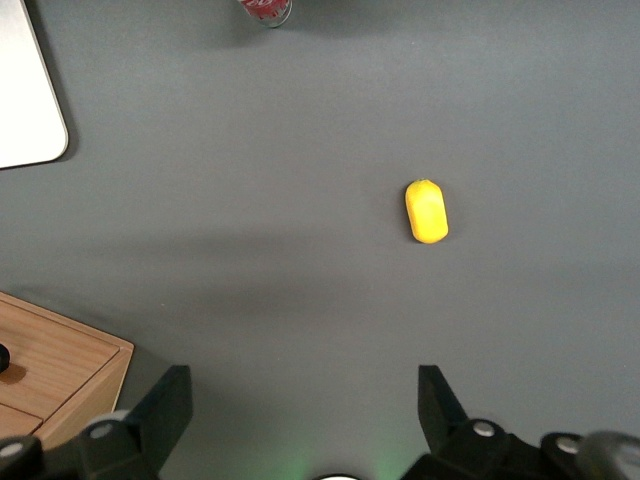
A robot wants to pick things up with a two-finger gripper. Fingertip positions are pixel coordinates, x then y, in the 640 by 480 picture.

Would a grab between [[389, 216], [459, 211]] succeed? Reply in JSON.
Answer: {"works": true}

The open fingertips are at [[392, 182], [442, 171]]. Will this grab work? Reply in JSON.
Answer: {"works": false, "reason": "slips"}

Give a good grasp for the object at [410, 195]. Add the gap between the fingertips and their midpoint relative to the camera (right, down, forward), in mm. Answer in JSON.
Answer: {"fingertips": [[399, 215], [448, 203]], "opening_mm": 65, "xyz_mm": [128, -40, 499]}

